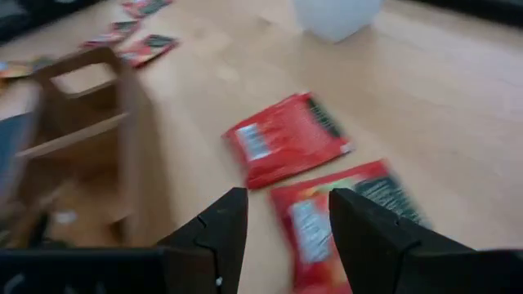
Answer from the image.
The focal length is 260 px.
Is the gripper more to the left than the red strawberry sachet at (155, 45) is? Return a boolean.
false

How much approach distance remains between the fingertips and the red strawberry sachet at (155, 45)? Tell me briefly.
Still 27.7 cm.

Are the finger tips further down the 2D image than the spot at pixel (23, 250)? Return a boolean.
False.

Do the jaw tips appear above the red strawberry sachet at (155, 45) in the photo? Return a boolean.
False.

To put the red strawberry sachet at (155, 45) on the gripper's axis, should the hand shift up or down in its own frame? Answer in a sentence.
It's up.

